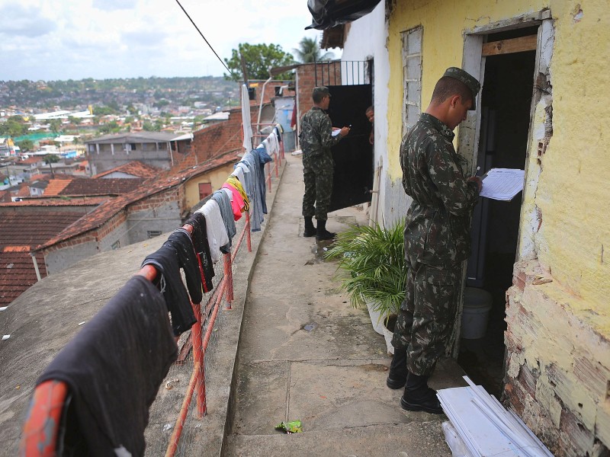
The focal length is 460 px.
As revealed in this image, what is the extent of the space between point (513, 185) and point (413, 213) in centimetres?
60

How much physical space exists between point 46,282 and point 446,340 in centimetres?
656

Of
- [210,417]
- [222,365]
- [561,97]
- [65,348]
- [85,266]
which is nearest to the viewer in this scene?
[65,348]

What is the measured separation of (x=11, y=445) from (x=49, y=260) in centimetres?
992

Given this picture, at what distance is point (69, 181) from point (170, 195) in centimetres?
1507

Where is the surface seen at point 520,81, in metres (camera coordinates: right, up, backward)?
(2.28, 1.56, -4.87)

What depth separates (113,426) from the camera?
125 cm

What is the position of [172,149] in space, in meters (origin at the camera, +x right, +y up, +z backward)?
(-11.62, 6.93, -40.44)

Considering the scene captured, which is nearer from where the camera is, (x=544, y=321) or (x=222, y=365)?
(x=544, y=321)

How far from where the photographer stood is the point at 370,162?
716 cm

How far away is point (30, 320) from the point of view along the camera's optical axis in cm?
587

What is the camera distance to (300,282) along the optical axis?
5.13m

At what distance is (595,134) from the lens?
1.96 meters

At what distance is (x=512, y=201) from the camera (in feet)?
16.9

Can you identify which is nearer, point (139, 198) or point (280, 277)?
point (280, 277)

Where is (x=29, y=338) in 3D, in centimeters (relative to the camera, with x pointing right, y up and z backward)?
(-323, -129, -540)

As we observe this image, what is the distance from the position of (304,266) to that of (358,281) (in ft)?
5.46

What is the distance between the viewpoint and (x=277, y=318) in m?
4.34

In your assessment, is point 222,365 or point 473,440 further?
point 222,365

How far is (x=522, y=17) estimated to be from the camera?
2.44 meters

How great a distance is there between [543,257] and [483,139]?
2638 mm

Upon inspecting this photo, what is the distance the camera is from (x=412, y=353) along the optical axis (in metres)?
2.96

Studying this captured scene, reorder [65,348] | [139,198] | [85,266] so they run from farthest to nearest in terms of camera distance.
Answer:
1. [139,198]
2. [85,266]
3. [65,348]
